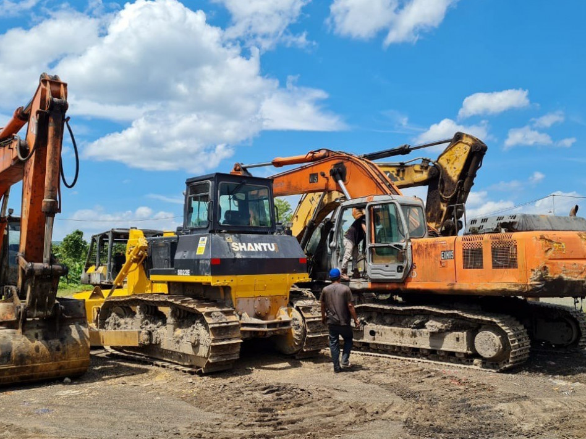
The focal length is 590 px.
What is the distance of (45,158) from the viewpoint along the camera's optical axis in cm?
783

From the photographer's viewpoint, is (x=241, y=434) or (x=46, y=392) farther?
(x=46, y=392)

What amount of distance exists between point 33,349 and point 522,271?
6.84 m

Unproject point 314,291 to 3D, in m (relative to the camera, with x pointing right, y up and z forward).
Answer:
(0.47, -1.53, 12.66)

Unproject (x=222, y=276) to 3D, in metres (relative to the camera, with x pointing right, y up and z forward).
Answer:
(-1.03, -0.83, 8.59)

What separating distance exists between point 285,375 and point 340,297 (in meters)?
1.39

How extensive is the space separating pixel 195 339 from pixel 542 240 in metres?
5.18

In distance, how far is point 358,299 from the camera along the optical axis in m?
11.3

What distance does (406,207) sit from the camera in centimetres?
1055

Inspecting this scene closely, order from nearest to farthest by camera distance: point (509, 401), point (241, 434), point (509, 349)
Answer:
1. point (241, 434)
2. point (509, 401)
3. point (509, 349)

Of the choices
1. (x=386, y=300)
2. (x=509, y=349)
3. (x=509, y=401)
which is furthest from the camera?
(x=386, y=300)

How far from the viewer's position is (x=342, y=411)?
6.56m

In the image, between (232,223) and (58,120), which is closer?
(58,120)

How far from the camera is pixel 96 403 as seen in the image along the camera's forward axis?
22.4ft

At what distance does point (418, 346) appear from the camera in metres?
9.97

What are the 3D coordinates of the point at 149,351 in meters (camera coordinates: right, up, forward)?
(-2.32, -2.14, 9.55)

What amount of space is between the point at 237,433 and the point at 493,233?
544cm

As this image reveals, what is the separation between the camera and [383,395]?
292 inches

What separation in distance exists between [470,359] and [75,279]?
3110 cm

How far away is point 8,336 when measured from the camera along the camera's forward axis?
7.43m

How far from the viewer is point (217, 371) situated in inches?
334

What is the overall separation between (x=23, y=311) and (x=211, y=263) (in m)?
2.52
